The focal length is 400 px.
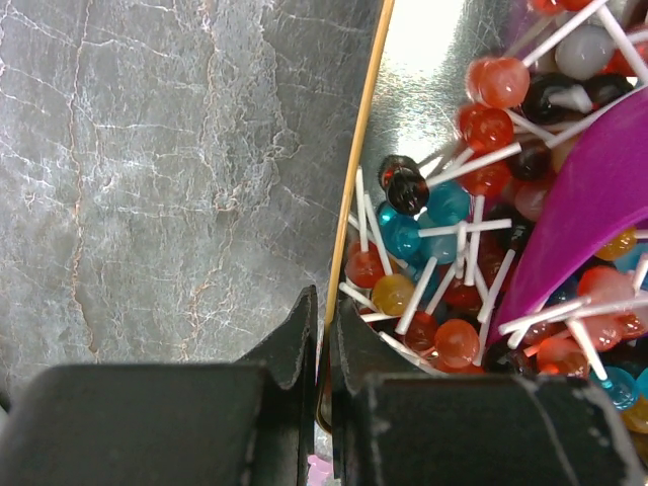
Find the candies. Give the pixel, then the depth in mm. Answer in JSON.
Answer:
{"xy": [446, 263], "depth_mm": 145}

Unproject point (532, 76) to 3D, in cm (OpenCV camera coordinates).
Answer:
(6.4, -5.3, 12.5)

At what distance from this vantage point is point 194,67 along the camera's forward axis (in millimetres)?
146

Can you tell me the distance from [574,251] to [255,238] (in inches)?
4.57

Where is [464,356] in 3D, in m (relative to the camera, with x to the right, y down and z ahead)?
(0.047, 0.040, 0.139)

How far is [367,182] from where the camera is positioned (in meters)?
0.153

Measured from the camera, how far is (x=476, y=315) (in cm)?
14.7

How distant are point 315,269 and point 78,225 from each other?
0.111 metres

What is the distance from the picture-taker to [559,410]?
31 millimetres

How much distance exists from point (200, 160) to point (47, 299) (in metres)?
0.117

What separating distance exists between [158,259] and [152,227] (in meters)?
0.016

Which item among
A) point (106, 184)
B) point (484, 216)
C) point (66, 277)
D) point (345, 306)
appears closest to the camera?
point (345, 306)

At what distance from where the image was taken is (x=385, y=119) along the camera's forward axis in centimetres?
14.3

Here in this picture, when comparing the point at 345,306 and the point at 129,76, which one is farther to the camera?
the point at 129,76

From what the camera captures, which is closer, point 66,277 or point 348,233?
point 348,233

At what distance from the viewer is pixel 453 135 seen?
0.462ft

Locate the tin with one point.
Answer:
(356, 182)

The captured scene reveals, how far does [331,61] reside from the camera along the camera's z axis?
0.453 feet

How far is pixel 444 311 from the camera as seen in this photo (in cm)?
15.0
